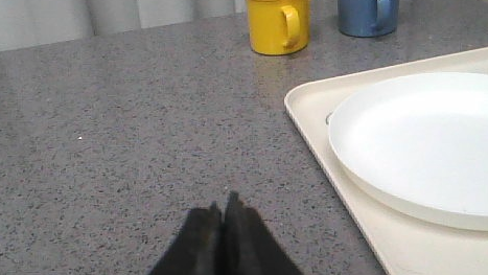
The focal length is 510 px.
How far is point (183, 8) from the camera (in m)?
0.723
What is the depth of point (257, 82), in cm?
52.9
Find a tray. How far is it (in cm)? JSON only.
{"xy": [460, 274], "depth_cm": 28.1}
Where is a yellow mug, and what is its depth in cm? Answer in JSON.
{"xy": [277, 0], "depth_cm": 54.4}
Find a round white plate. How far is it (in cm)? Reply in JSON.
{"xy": [450, 149], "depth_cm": 38.1}
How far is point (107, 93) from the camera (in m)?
0.549
